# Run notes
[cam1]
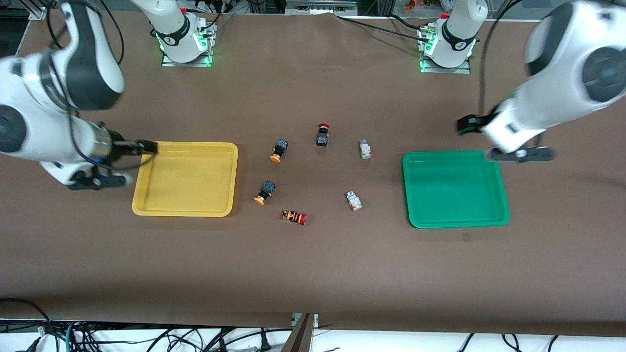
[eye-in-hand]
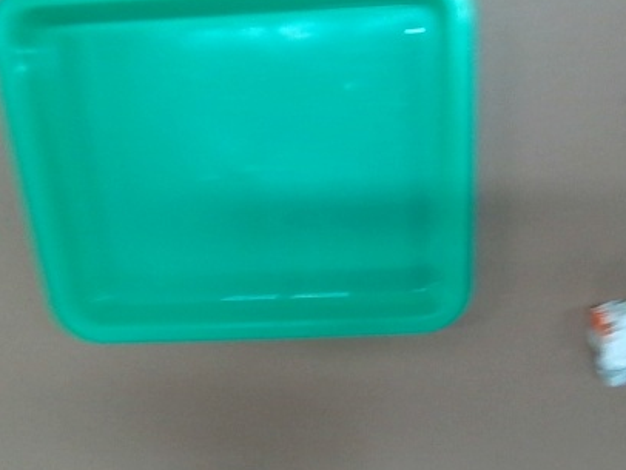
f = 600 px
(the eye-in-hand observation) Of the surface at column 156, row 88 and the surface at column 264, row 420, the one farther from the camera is the surface at column 264, row 420.
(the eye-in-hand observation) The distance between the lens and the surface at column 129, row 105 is 464 millimetres.
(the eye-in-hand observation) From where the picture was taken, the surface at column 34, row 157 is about 458 millimetres away.
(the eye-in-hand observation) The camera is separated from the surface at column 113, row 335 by 485 millimetres.
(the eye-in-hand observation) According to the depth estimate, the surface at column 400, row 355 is 503 millimetres from the camera.
